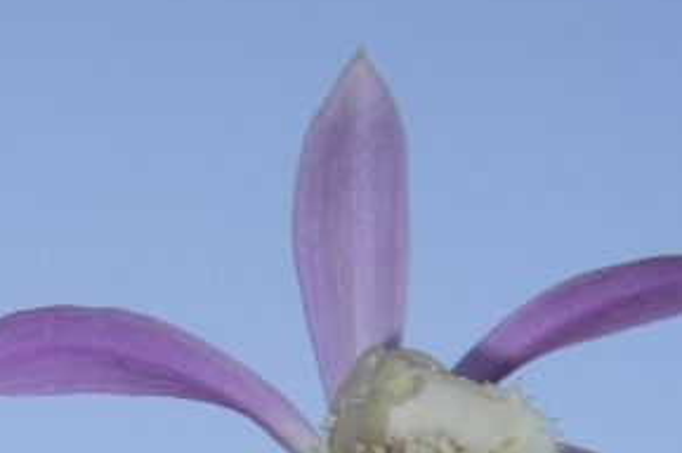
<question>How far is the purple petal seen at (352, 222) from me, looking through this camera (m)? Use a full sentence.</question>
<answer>The purple petal seen at (352, 222) has a depth from the camera of 0.256m.</answer>
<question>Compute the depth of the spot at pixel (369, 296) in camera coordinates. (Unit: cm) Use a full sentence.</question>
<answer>The camera sees the spot at pixel (369, 296) at a depth of 25.6cm.</answer>
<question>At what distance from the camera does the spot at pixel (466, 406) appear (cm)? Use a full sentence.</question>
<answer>The spot at pixel (466, 406) sits 24.3cm from the camera.</answer>
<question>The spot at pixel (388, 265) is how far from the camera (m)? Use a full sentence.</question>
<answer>The z-distance from the camera to the spot at pixel (388, 265) is 0.257m.</answer>
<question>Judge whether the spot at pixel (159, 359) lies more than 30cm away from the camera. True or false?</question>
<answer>False.</answer>
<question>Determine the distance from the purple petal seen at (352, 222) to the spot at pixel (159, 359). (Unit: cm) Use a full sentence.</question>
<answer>The Euclidean distance from the purple petal seen at (352, 222) to the spot at pixel (159, 359) measures 2.9cm.</answer>
